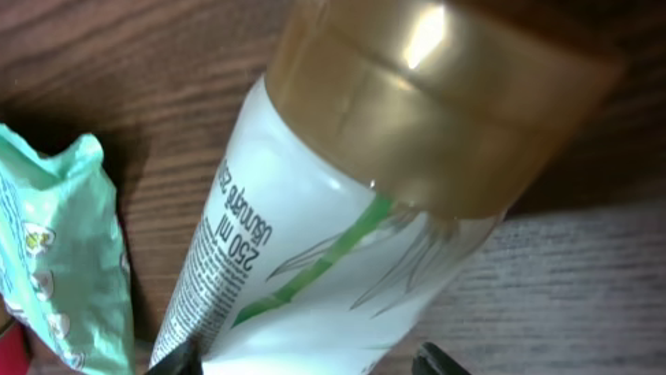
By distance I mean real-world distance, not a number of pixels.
Point column 164, row 138 and point column 473, row 123 are 10 cm apart.
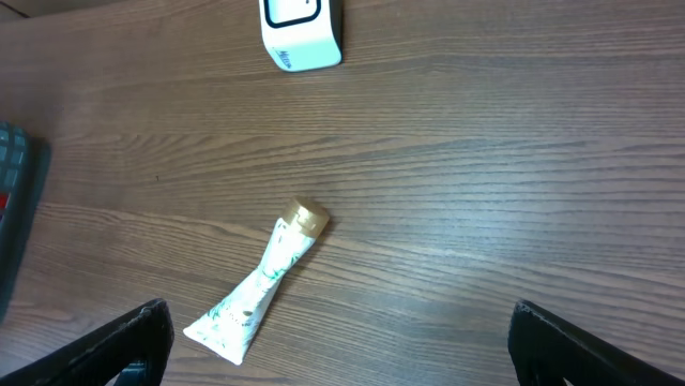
Point column 528, row 236 and point column 39, row 52 are 92 cm apart.
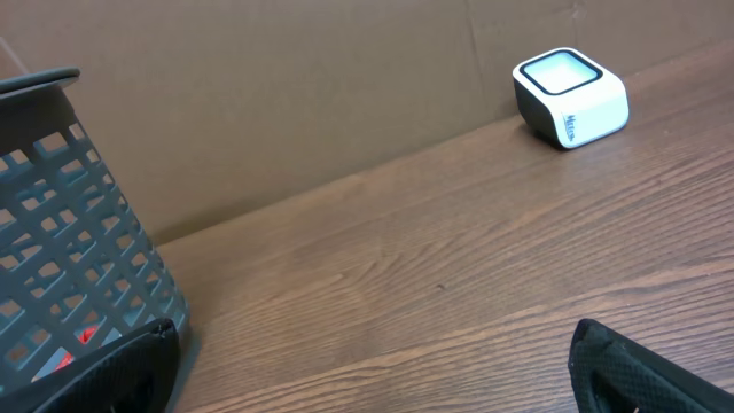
Point column 434, row 72 and point column 38, row 239 are 51 cm apart.
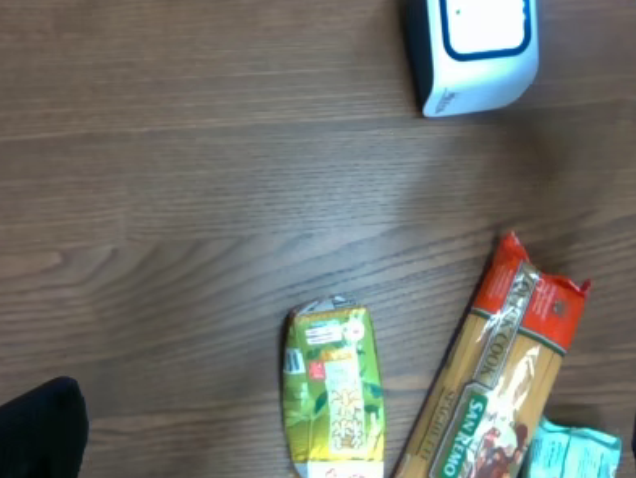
Point column 20, row 57 and point column 474, row 449 are 45 cm apart.
